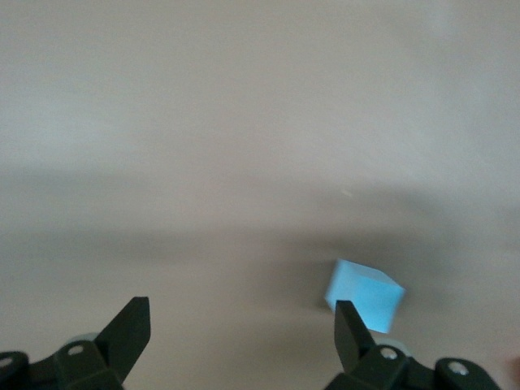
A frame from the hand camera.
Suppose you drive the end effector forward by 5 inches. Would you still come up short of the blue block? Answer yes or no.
Yes.

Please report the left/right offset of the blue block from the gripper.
5.3 inches to the right.

